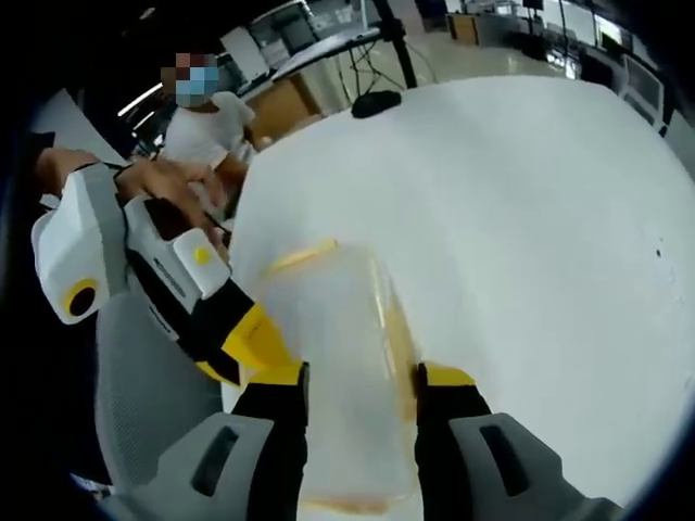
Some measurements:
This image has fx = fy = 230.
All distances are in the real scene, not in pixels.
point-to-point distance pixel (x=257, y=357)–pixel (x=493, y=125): 39.2 cm.
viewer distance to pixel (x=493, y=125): 25.5 cm.
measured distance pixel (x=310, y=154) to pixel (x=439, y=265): 29.7 cm.
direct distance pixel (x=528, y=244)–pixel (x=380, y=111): 34.4 cm.
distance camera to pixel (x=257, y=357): 9.6 cm.
